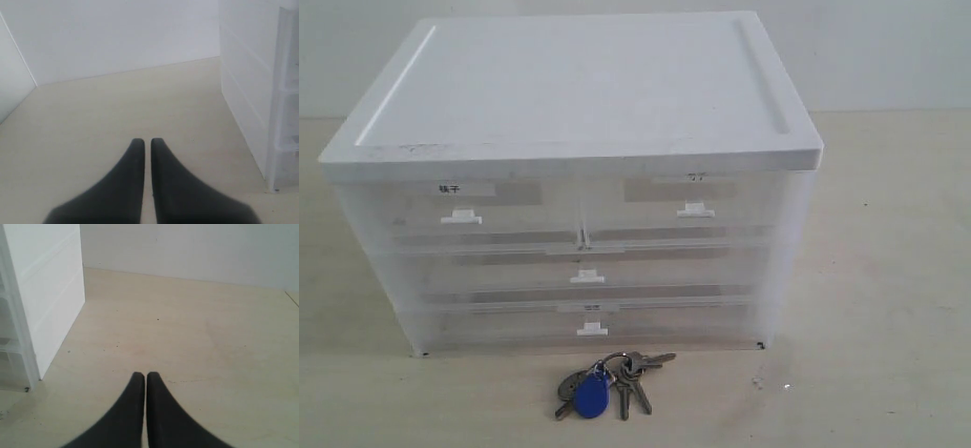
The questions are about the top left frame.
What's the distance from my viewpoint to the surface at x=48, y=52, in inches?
around 23.8in
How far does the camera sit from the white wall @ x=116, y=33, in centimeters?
around 56.9cm
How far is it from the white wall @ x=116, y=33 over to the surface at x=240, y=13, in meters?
around 0.366m
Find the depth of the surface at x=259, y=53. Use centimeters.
around 21.8cm
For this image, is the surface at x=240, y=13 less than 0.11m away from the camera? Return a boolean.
false
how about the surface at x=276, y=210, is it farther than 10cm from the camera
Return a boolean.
true
